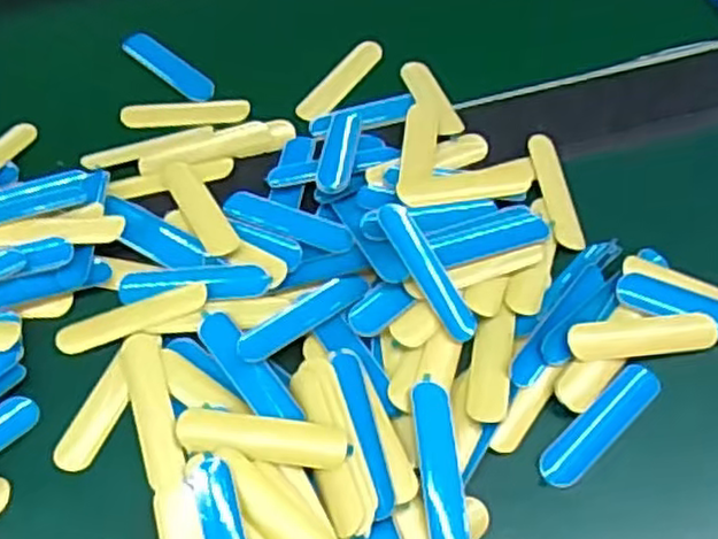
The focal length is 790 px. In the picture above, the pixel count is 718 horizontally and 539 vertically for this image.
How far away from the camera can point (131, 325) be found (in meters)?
0.32

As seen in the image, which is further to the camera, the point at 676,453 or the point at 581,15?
the point at 581,15

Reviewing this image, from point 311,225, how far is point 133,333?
8.8 cm

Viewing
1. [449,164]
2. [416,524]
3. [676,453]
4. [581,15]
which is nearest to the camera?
[416,524]

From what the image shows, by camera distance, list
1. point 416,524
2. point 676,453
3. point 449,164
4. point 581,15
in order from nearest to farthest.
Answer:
point 416,524
point 676,453
point 449,164
point 581,15

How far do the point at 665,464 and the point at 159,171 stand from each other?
0.24 m

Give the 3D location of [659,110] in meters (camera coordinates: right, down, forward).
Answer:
(0.146, -0.077, 0.396)

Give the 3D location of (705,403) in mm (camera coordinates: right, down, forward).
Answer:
(134, 52, 316)

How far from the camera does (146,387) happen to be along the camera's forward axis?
11.92 inches

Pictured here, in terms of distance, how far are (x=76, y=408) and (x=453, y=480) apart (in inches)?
5.74

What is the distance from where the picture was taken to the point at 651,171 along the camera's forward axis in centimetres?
37.1

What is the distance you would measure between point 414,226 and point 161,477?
141 millimetres

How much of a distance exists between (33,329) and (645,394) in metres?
0.24

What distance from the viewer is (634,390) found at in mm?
312

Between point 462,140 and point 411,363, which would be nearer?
point 411,363

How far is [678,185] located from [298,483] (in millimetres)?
219

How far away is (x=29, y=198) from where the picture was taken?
34.1cm

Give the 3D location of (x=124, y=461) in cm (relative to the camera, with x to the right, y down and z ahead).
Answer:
(-8.8, 7.2, 29.3)

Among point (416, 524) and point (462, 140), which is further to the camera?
point (462, 140)

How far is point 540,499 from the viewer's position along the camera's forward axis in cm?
29.2

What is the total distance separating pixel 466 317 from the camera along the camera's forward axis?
1.051 ft

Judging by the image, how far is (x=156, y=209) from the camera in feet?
1.14

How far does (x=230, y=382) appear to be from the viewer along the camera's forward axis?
30.2 cm
